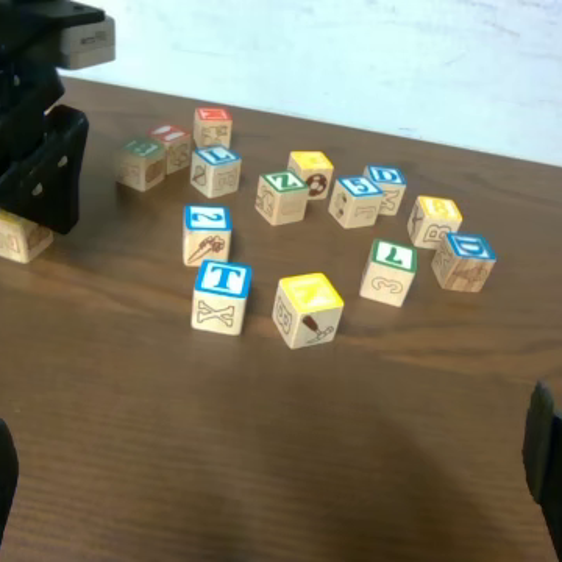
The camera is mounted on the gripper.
side-to-side offset of the cube at pixel [309, 302] from fingertips
Measure in inches. Number only. Count right as positive.
Answer:
0.9
Give the depth of the cube at pixel [309, 302] relative to the camera. Measure in inches. Number only.
Answer:
11.2
